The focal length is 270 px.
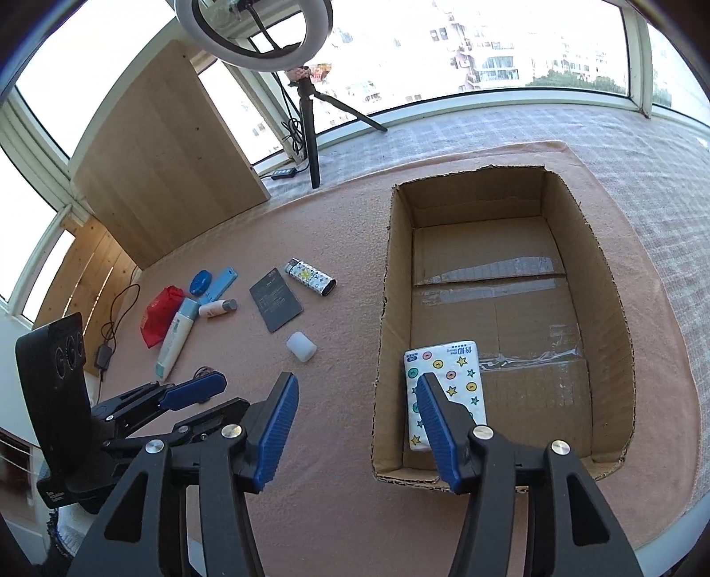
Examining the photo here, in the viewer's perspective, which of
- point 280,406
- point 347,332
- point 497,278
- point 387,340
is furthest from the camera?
point 347,332

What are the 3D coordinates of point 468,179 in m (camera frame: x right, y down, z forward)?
(0.111, -0.126, 0.231)

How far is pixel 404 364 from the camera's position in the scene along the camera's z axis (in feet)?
0.650

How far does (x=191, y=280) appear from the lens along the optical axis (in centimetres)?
47.0

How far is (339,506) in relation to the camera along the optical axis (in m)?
0.189

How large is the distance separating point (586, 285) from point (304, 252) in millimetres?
327

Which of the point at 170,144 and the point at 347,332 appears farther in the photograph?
the point at 170,144

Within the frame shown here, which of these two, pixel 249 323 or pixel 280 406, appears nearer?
pixel 280 406

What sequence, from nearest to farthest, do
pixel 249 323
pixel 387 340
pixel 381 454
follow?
pixel 381 454, pixel 387 340, pixel 249 323

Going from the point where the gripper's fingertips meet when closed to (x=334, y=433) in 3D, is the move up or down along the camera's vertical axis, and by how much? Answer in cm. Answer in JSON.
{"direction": "down", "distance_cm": 7.5}

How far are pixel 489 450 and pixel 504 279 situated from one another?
199 mm

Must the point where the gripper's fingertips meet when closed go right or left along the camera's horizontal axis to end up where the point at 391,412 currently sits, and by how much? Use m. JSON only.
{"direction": "right", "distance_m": 0.022}

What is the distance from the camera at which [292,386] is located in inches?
4.25

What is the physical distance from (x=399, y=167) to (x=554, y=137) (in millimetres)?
283

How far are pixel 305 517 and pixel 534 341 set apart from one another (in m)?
0.251

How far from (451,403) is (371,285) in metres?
0.205

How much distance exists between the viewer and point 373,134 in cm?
47.4

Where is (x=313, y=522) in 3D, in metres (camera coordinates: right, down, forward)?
(-0.039, 0.192, 0.187)

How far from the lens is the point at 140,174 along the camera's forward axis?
42.3 centimetres

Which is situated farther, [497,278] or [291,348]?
[291,348]

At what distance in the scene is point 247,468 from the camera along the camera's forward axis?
64mm

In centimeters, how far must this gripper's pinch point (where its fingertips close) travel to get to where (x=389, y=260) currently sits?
11.4

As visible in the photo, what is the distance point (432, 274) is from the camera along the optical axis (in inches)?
10.11

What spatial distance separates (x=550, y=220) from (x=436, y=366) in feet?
0.652

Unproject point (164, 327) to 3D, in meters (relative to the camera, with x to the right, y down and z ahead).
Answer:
(-0.345, 0.035, 0.406)

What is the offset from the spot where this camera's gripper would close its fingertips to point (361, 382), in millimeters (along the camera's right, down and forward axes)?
(4, 30, 111)

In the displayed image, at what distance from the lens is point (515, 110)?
0.363 metres
